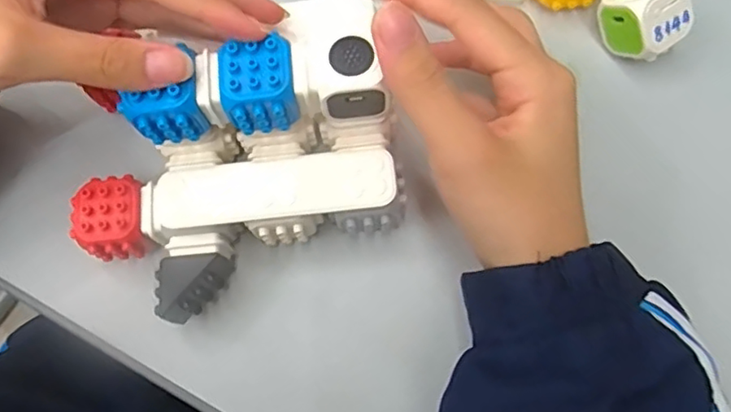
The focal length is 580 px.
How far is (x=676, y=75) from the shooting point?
1.040 feet

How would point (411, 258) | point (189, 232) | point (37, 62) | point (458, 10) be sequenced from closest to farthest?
point (37, 62) < point (458, 10) < point (189, 232) < point (411, 258)

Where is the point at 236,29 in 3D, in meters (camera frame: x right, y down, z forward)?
(-0.052, -0.070, 0.231)

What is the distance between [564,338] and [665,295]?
0.070 metres

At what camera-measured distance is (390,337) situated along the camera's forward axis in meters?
0.286

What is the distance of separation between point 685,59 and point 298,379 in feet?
0.859

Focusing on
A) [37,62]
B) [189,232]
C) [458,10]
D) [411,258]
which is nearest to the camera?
[37,62]

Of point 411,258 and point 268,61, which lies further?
point 411,258

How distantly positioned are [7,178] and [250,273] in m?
0.144

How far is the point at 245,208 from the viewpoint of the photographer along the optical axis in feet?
0.848

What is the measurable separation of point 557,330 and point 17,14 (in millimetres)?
223

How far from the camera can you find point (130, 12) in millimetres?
257

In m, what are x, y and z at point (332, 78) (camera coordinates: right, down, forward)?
(-0.013, -0.051, 0.235)

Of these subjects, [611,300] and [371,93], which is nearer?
[611,300]

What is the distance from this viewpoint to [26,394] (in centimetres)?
37.6

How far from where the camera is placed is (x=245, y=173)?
263 mm

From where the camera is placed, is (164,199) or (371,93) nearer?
(371,93)

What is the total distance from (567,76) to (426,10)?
0.061m

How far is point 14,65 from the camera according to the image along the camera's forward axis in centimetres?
20.3

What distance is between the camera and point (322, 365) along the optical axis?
28.4 cm

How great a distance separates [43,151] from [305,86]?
0.166 metres

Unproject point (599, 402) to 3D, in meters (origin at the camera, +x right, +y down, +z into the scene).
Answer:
(0.078, 0.066, 0.201)

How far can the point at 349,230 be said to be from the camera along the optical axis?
0.294 meters
